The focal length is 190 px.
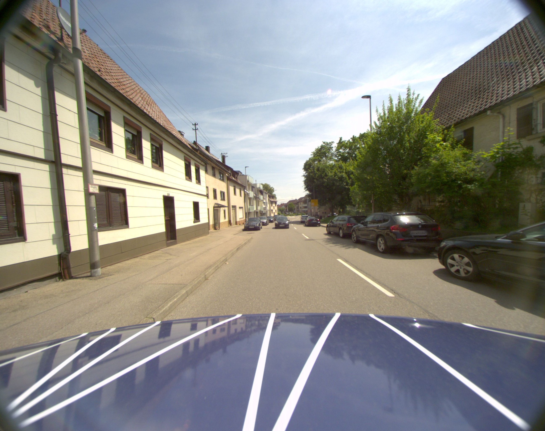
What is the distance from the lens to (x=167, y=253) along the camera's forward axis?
787 cm

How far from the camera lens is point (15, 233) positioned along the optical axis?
344 cm

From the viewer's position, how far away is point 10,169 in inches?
134

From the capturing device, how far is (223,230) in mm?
19580

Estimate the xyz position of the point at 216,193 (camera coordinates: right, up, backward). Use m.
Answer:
(-5.97, 2.59, -20.15)

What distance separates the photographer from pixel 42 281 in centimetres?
382

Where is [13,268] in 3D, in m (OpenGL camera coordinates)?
(-4.62, -0.90, -3.40)

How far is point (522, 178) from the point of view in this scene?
7197mm

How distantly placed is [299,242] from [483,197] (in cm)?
807

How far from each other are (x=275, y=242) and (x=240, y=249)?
3269 millimetres

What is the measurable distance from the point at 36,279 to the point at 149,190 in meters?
4.25

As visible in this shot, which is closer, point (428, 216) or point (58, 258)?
point (58, 258)

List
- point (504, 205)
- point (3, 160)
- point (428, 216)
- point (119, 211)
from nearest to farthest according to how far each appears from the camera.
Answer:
point (3, 160)
point (119, 211)
point (504, 205)
point (428, 216)

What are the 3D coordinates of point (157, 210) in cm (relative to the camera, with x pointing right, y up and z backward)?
(-472, 29, -780)

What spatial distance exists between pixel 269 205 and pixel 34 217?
62.4 meters

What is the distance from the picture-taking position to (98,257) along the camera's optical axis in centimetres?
481

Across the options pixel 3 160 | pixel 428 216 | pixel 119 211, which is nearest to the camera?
pixel 3 160

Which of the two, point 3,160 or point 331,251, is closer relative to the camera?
point 3,160

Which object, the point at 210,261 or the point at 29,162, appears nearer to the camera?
the point at 29,162

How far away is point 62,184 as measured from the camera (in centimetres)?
427

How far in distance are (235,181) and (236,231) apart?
10.2m

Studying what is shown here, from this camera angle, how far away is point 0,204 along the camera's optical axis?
3.31m

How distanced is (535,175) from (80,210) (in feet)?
45.8
